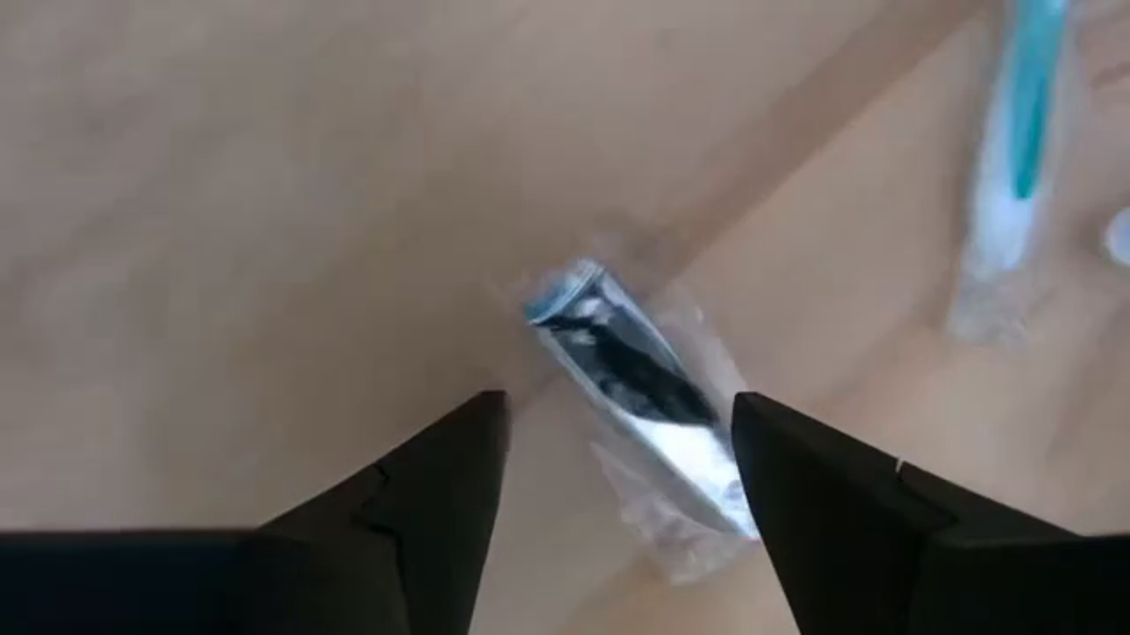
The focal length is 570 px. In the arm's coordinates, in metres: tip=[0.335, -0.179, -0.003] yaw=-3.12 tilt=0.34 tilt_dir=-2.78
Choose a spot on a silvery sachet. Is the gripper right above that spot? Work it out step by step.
Silvery sachet: at (632, 392)
Spot straight below the gripper: (612, 413)
Gap right in the image ≈ 0.004 m
Gap up in the image ≈ 0.004 m
Image right, in the arm's axes = (cos(yaw), sin(yaw)) = (cos(-3.12), sin(-3.12)) = (-1.000, -0.022)
Image up, in the arm's axes = (-sin(yaw), cos(yaw)) = (0.022, -1.000)
Move = gap right × image right + gap up × image up = 0.004 × (-1.000, -0.022) + 0.004 × (0.022, -1.000) = (-0.004, -0.004) m
Target = tip + move = (0.335, -0.179) + (-0.004, -0.004) = (0.331, -0.183) m
Distance to move = √((-0.004)² + (-0.004)²) = 0.006 m
Lined up (within 0.02 m)? 0.006 < 0.02, so yes
